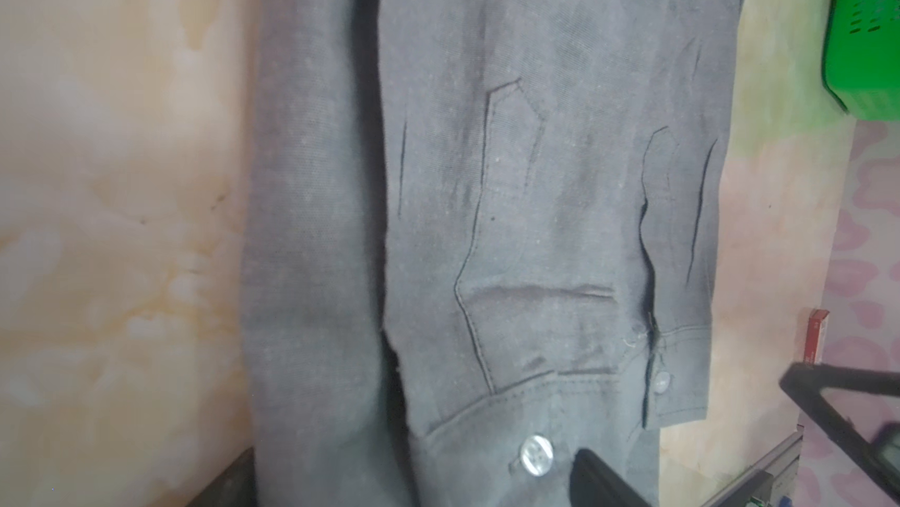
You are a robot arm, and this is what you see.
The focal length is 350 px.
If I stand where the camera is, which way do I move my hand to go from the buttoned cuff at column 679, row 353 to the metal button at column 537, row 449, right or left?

left

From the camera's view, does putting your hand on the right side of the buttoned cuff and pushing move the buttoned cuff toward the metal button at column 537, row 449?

yes

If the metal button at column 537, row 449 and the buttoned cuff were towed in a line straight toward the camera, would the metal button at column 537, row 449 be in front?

yes

